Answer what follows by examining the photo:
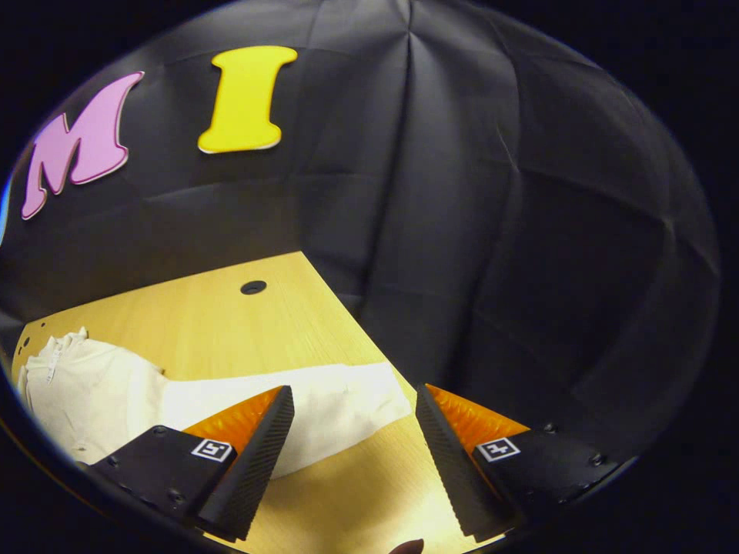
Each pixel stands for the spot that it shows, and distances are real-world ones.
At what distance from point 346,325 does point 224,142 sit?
0.451 m

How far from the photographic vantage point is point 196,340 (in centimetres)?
29.5

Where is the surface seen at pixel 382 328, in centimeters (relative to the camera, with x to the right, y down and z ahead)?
(3.5, 15.5, 63.6)

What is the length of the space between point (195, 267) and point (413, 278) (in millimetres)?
522

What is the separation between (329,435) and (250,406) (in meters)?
0.128

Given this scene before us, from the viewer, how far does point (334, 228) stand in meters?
0.589

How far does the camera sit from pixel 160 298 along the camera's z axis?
389 millimetres

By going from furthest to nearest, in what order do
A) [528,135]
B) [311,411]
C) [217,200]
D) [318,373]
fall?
[217,200], [528,135], [318,373], [311,411]

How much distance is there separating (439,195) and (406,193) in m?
0.072

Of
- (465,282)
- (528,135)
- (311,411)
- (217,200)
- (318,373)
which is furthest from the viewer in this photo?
(465,282)

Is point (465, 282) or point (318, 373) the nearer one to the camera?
point (318, 373)

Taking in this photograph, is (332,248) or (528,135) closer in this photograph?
(528,135)

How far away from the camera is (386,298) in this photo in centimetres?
60.3

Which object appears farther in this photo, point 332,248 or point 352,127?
point 332,248

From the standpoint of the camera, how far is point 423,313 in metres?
0.578

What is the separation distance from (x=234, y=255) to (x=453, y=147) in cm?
56.5

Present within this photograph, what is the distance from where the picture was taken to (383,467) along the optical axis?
0.157 meters

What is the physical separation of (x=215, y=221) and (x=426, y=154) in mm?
483

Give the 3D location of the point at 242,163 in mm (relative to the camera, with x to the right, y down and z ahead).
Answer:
(-251, -266, 404)

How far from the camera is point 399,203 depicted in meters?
0.526

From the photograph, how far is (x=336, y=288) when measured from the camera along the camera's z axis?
64.9cm

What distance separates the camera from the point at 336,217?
57.8 cm

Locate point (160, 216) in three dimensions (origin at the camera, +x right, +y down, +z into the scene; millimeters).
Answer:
(-431, -150, 363)
